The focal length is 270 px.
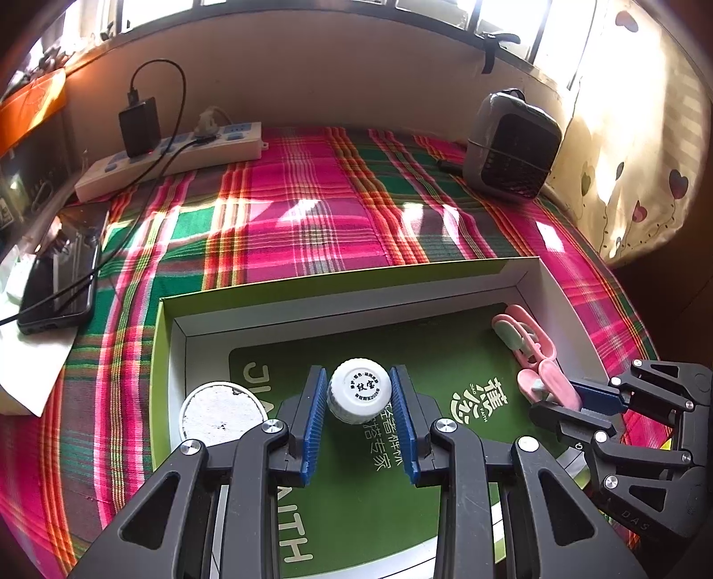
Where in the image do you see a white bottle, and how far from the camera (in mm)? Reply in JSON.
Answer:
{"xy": [359, 395], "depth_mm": 111}

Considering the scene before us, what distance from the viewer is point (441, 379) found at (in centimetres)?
14.3

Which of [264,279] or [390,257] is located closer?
[264,279]

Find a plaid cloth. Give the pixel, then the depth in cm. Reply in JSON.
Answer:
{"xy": [312, 214], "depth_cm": 21.0}

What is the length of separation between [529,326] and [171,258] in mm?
251

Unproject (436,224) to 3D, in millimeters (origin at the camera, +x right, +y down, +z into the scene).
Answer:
(71, -70, 229)

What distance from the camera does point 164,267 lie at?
155mm

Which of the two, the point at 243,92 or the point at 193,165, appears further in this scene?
the point at 243,92

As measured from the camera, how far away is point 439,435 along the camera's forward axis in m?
0.07

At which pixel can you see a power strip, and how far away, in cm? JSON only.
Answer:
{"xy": [178, 158], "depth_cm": 22.4}

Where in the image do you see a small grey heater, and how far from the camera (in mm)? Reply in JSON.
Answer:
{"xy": [513, 145], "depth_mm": 236}

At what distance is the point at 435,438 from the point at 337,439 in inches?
2.22

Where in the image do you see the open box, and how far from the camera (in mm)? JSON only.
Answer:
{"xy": [526, 279], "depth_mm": 185}

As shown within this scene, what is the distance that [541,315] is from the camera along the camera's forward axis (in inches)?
6.90

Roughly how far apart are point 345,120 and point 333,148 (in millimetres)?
106

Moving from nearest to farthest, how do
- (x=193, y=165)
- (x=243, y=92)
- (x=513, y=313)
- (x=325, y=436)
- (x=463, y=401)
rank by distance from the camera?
(x=325, y=436), (x=463, y=401), (x=513, y=313), (x=193, y=165), (x=243, y=92)

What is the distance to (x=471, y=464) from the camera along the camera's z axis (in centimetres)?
6.0

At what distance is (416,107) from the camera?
35.6 centimetres

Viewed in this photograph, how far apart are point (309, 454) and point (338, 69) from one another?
1.441 feet

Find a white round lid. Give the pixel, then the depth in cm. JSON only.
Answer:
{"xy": [222, 413], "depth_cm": 8.4}

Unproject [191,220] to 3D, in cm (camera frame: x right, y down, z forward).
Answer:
(-13.5, -6.8, 18.9)

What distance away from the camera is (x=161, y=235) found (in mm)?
176

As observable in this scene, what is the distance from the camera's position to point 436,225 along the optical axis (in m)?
0.23
